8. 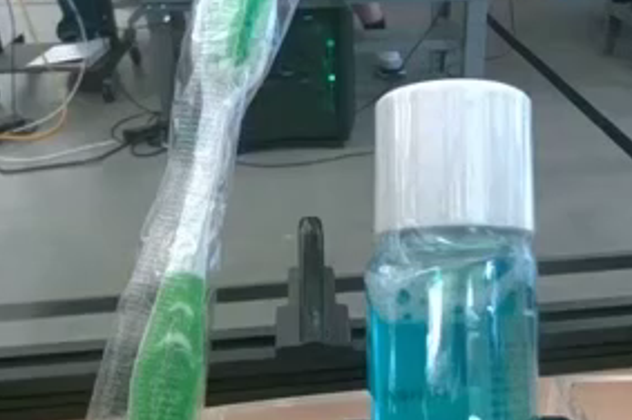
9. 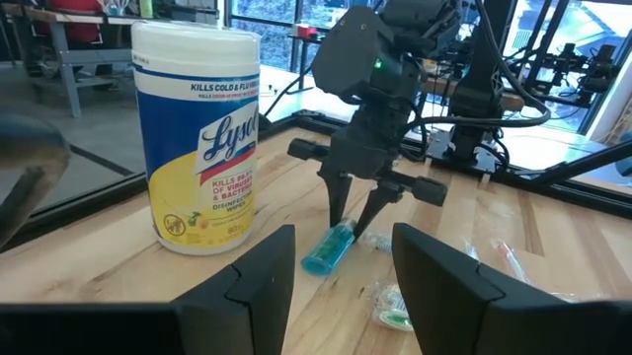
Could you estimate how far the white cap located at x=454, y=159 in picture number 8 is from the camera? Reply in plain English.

Seen from the camera, the white cap located at x=454, y=159 in picture number 8 lies at a depth of 3.7 inches.

